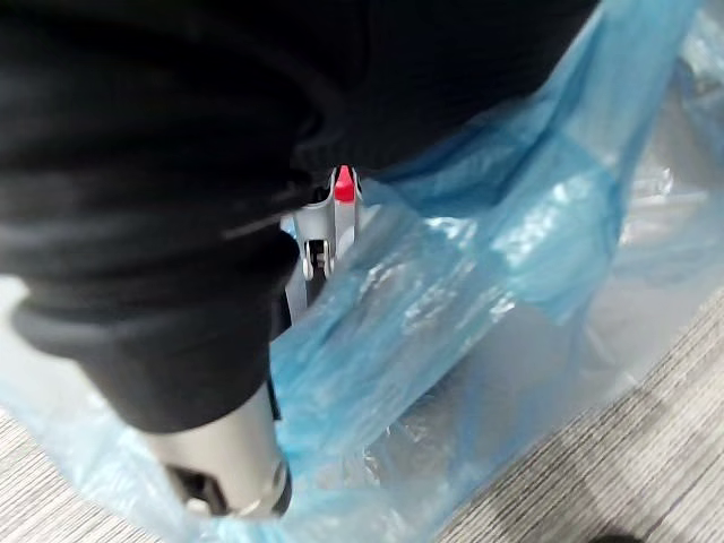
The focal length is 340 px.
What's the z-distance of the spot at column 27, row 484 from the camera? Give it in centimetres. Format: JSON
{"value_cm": 37.1}

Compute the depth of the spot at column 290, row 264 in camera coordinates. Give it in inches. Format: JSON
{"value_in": 2.5}

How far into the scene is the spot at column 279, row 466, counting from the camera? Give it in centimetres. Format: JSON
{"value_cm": 8.0}

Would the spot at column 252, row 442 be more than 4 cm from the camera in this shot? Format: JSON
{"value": true}

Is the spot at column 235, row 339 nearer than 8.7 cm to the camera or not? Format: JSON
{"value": true}

